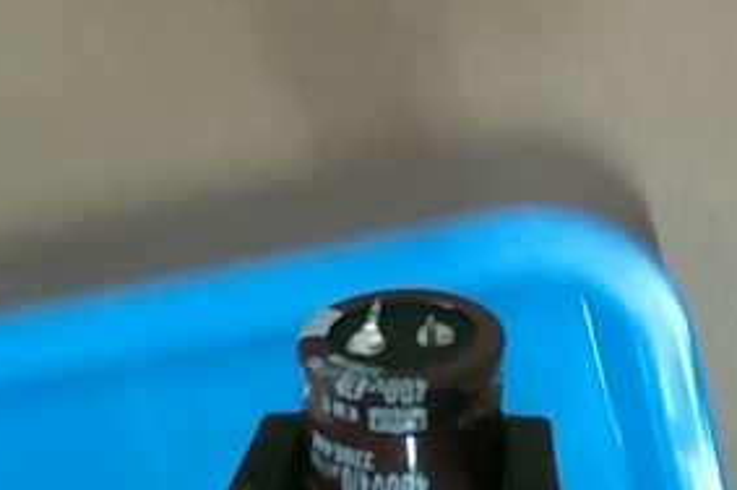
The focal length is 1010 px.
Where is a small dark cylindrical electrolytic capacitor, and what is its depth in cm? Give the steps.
Pixel: (397, 363)
Edge pixels: (311, 473), (498, 473)
Apparent size = 498 − 311 = 187 px
Physical size ≈ 2.7 cm
Distance = focal length × physical size / apparent size = 1010 × 2.7 / 187 = 14.6 cm
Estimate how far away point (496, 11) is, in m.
0.253
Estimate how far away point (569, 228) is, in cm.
23.1
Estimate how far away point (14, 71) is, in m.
0.267
